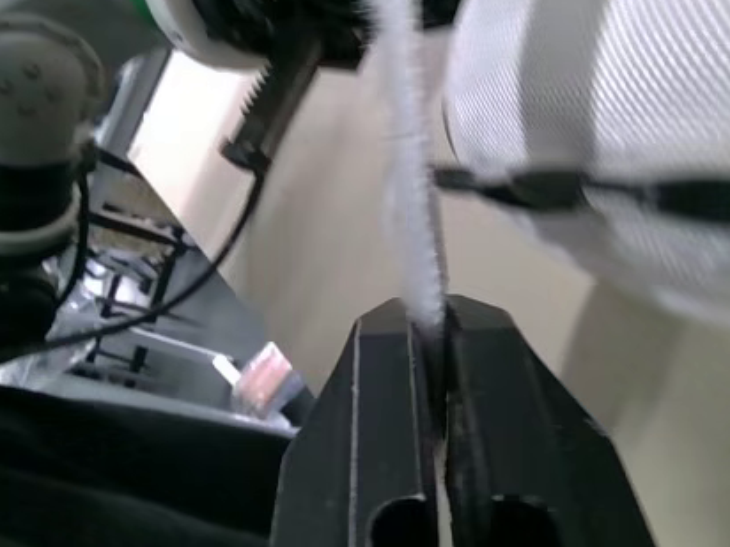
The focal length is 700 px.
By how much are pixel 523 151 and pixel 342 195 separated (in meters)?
0.155

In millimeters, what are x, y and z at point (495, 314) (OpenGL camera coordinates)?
(17, -5, -90)

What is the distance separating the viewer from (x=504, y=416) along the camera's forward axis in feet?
0.227

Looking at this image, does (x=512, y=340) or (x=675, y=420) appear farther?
(x=675, y=420)

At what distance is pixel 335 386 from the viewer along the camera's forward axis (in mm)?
74

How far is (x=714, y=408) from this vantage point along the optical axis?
0.115 m

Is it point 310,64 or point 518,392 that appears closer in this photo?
point 518,392

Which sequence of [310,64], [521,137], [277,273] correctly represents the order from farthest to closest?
[277,273] > [310,64] > [521,137]

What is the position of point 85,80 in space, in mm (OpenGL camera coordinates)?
(-102, 70, -252)

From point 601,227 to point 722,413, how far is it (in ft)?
0.129

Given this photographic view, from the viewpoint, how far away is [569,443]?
67 millimetres

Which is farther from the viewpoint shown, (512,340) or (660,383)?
(660,383)

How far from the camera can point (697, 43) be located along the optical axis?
8.3 cm

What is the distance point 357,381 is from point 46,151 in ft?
0.790

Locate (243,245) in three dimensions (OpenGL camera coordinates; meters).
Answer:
(-0.058, 0.013, -0.332)

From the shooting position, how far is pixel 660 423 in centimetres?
12.4

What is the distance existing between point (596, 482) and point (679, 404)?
0.221ft

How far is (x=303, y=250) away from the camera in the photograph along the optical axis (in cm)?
27.5

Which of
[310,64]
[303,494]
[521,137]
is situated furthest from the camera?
[310,64]

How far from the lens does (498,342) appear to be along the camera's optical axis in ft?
0.265

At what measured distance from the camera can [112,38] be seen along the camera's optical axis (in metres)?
0.242

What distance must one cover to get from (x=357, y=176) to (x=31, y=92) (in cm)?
12.0

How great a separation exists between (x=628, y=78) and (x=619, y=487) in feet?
0.182
